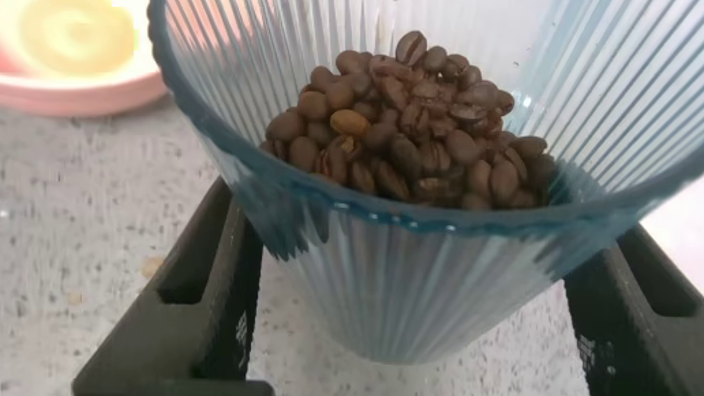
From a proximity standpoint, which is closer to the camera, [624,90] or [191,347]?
[191,347]

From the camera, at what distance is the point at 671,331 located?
2.86 inches

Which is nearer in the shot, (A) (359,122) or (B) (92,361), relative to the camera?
(B) (92,361)

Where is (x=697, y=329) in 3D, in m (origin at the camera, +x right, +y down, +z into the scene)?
(0.059, 0.022, 0.072)

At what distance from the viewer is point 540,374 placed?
11.34 inches

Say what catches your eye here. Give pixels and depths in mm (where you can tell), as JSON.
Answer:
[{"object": "pink bowl", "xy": [32, 36], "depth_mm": 226}, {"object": "cup", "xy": [430, 256]}]

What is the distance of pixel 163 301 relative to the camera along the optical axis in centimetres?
8.1

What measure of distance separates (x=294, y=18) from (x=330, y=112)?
0.090 ft

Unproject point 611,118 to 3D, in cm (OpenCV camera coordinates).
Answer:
(6.1, -1.9, 10.0)

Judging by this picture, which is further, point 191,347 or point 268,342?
point 268,342

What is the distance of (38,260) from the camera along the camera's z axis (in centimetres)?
20.2

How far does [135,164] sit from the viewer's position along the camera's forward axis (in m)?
0.231

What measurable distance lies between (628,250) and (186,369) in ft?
0.284

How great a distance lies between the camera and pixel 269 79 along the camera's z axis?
11.7 centimetres

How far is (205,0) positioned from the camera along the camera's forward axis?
0.087 m

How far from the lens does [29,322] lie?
0.193 metres

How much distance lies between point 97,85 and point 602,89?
169mm

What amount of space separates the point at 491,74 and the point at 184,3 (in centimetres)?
9.2
